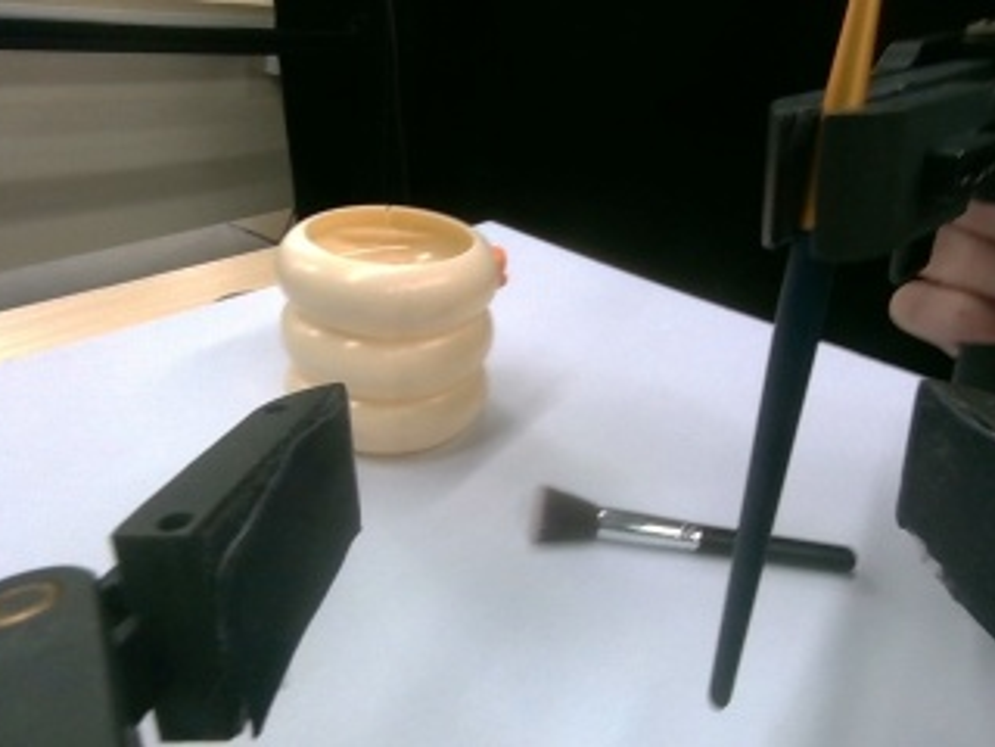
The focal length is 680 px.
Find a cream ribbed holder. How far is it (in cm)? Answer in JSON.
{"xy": [387, 269], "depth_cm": 28.5}
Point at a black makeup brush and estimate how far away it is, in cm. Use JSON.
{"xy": [573, 521], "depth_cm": 29.6}
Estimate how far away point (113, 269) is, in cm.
141.9
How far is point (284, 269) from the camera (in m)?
0.294
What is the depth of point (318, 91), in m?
1.309
